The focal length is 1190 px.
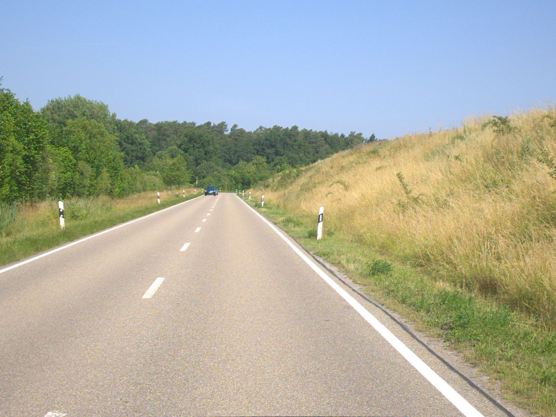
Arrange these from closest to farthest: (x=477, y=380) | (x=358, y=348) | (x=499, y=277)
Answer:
(x=477, y=380) < (x=358, y=348) < (x=499, y=277)

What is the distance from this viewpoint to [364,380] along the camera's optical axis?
9576 mm

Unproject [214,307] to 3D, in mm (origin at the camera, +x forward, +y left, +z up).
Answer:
(15164, 811, -1245)

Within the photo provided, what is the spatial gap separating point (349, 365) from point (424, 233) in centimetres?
1772

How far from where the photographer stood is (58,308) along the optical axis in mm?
14572

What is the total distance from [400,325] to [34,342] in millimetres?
4169

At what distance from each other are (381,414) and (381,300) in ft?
29.0

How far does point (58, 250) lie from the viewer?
26306 mm

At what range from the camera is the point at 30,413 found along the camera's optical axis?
7983mm

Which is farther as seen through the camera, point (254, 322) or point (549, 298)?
point (549, 298)

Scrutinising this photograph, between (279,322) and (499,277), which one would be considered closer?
(279,322)

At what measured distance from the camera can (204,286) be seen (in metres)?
18.2

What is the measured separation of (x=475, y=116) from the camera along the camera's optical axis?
171ft

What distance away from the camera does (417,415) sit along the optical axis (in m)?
8.09

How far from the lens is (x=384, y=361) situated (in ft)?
35.0

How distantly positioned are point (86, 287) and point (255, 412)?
9.68 m

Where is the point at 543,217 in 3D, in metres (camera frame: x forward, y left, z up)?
(21.08, -4.71, -0.15)

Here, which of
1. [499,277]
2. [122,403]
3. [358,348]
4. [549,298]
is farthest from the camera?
[499,277]

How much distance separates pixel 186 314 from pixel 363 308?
97.9 inches

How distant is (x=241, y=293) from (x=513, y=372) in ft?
24.9

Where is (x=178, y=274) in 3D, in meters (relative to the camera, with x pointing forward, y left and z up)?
(20.35, 1.71, -1.12)

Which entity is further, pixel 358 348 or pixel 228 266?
pixel 228 266

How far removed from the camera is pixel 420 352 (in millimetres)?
11246
